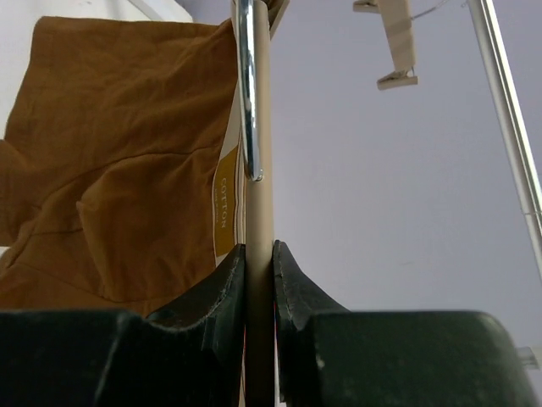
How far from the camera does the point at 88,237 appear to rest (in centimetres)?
20.1

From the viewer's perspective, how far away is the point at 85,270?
0.684 feet

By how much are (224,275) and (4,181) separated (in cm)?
20.3

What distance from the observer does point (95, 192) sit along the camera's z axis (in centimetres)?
20.5

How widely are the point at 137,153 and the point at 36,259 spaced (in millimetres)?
93

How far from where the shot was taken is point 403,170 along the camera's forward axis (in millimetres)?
582

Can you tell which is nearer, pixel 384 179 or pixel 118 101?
pixel 118 101

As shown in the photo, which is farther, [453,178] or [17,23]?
[453,178]

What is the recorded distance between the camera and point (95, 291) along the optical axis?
0.667 feet

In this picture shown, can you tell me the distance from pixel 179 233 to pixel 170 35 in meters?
0.141

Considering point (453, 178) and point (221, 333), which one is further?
point (453, 178)

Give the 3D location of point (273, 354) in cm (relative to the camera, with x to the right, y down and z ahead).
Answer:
(0.0, 4.8, 10.9)

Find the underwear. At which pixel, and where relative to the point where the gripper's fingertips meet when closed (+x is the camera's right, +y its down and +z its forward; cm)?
[110, 153], offset (-10.0, -5.3, 6.6)

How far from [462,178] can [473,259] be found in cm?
13.3

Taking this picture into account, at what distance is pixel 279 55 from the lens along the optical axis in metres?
0.665

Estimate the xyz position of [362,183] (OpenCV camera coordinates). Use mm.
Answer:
(165, -41, 611)

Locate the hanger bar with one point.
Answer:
(258, 203)

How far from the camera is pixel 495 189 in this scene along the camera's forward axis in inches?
20.82

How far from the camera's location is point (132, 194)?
0.211 metres
